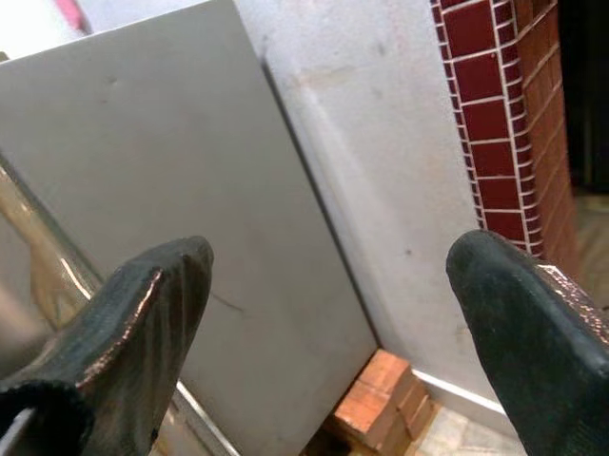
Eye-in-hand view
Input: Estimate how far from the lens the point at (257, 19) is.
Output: Looks like 632 mm.
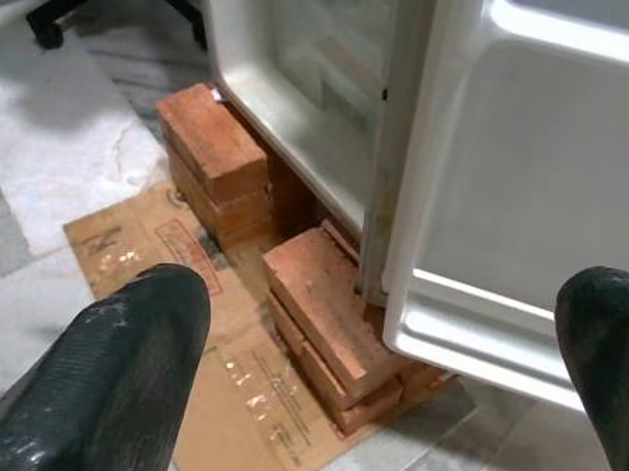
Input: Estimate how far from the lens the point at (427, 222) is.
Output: Looks like 423 mm.
